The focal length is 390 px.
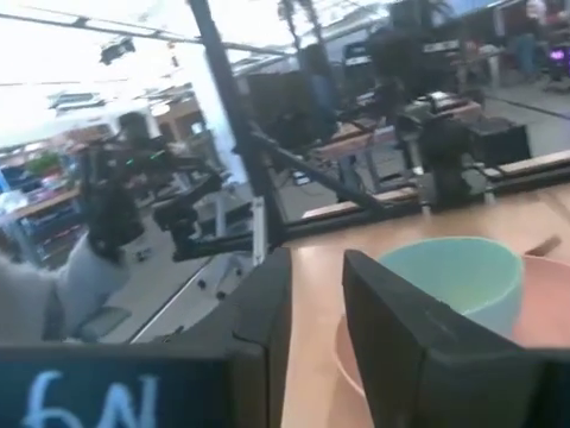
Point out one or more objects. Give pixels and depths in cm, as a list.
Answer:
- bowl (457, 274): 39.2 cm

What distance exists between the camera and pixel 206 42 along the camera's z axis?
749 mm

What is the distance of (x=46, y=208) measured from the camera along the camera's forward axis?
12.235ft

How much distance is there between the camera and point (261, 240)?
800 millimetres

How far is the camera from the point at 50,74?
4.278 meters

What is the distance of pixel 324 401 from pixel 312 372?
0.047 meters

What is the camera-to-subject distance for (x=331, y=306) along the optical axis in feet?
1.732

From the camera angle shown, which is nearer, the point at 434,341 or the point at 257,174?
the point at 434,341

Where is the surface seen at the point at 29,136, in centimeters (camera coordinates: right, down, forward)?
(-286.0, -86.9, 423.8)

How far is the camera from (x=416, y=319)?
0.229 ft

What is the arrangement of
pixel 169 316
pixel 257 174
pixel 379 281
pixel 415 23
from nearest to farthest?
pixel 379 281, pixel 415 23, pixel 257 174, pixel 169 316

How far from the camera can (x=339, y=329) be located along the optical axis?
15.69 inches

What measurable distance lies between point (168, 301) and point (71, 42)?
3268 millimetres

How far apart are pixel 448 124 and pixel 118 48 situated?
4.718 meters

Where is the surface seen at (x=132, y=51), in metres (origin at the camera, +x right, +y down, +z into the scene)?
(-1.788, -1.898, 4.477)

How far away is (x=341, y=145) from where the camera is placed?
2.154 meters

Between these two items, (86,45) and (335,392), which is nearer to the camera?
(335,392)

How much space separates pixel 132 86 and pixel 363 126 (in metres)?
3.359
